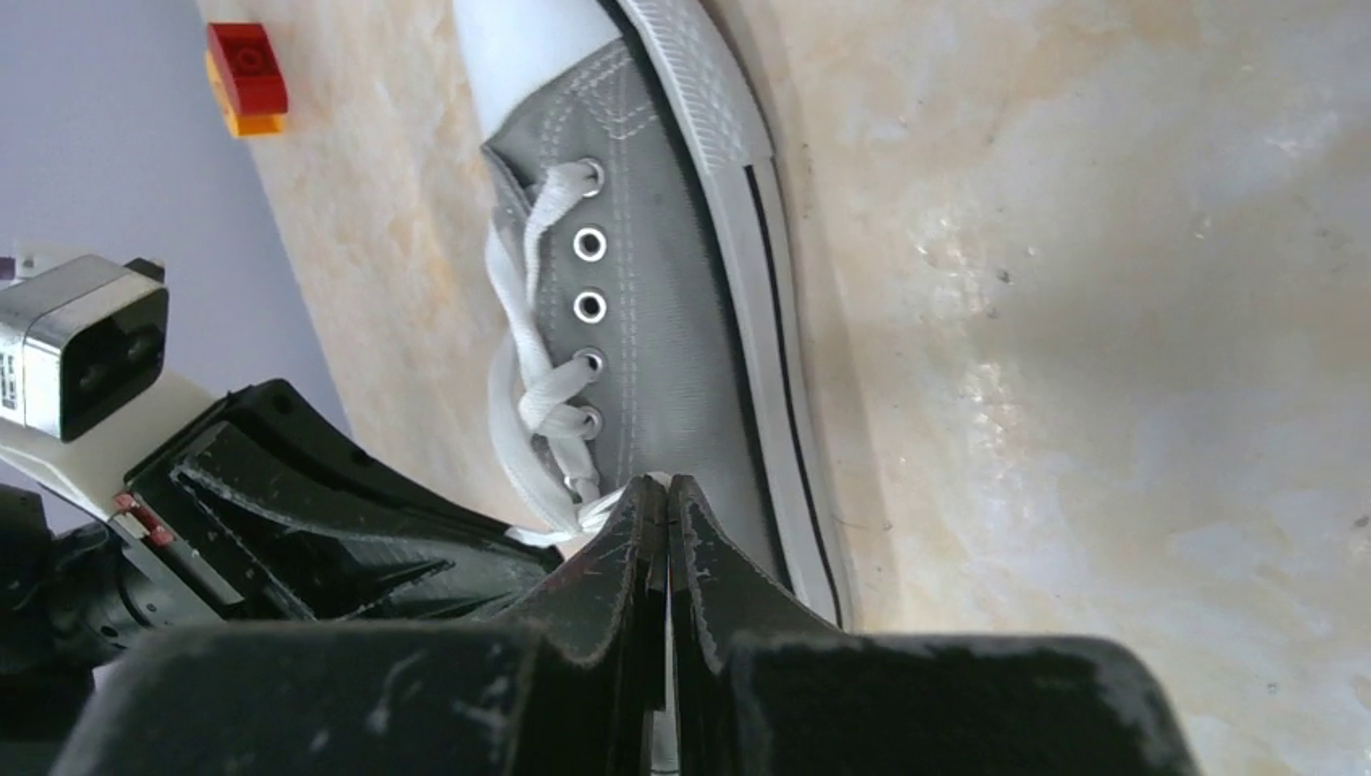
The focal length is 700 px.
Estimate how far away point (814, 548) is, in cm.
20.4
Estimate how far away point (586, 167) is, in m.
0.18
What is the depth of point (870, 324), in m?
0.18
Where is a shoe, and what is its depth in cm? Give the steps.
Pixel: (644, 371)
Edges: (507, 336), (789, 287)
Span in the image = √((789 − 507)² + (336 − 287)²) = 286 px
Physical span ≈ 7.9 cm
Depth = focal length × physical span / span in the image = 700 × 7.9 / 286 = 19.3 cm
